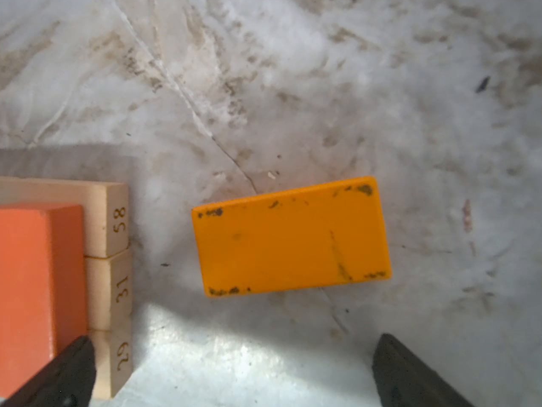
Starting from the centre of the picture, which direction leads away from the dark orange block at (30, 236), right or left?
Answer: right
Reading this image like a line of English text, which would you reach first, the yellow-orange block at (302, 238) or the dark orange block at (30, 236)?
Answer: the dark orange block
